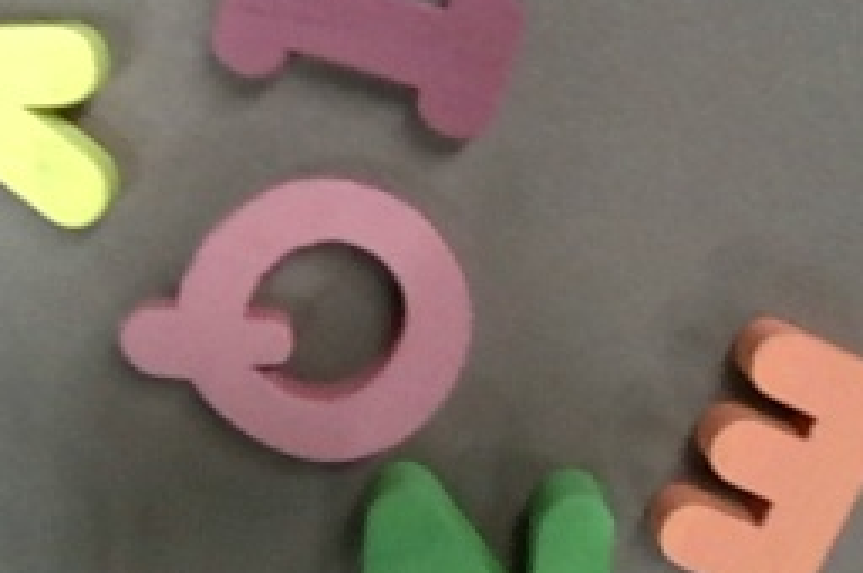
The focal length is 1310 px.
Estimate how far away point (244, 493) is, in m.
0.158
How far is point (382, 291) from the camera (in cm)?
15.4
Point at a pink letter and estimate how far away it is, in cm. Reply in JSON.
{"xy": [207, 335], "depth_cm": 14.6}
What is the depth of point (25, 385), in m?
0.153
